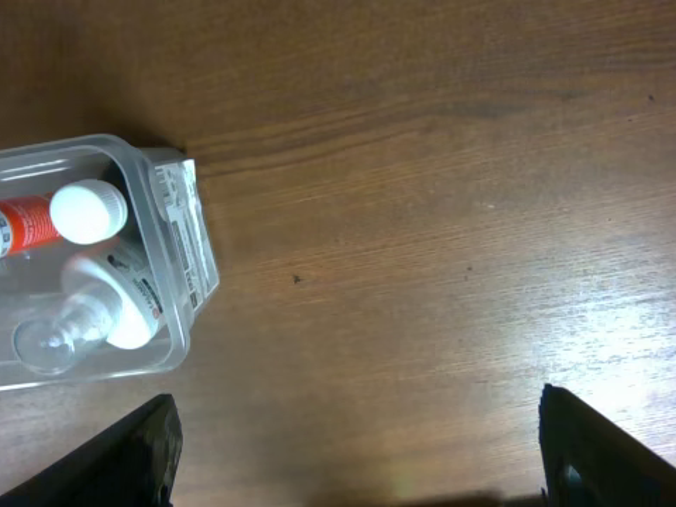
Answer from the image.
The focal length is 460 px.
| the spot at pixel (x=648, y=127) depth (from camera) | 11.6in. |
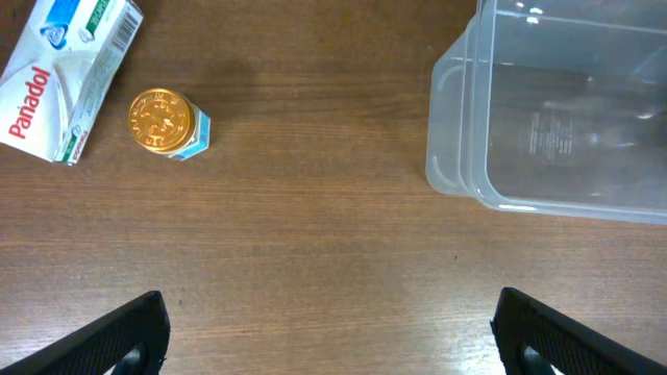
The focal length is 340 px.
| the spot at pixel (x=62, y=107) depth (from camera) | 8.8in. |
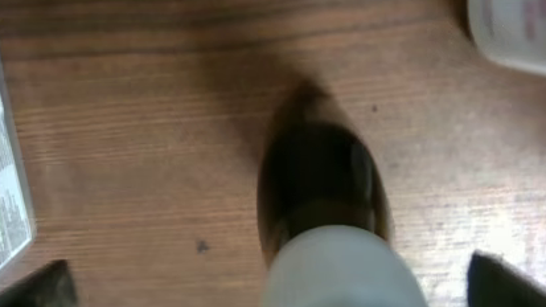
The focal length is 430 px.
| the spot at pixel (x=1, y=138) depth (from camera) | 6.5in. |
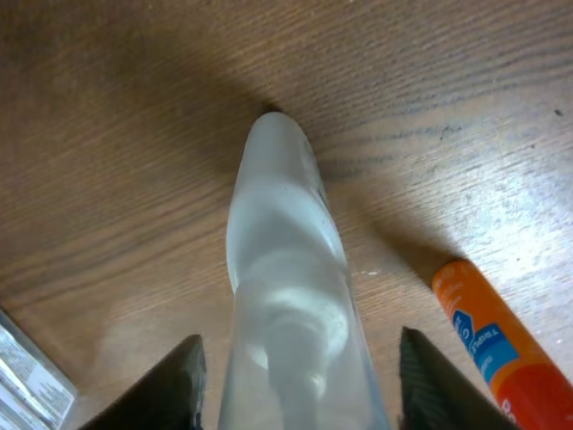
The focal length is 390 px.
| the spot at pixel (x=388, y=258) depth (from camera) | 8.4in. |
